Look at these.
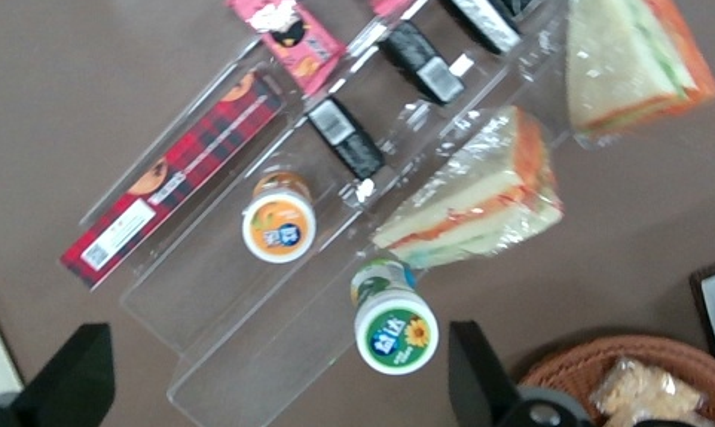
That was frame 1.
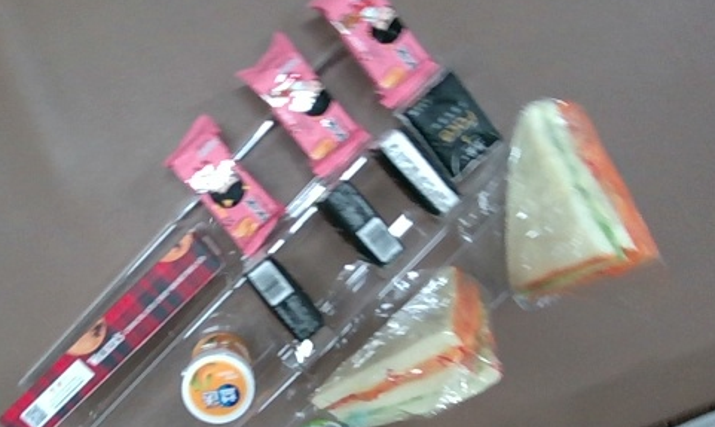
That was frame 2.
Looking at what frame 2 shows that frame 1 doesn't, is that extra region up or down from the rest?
Up.

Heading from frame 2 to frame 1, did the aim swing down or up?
Down.

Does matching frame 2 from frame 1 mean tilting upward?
Yes.

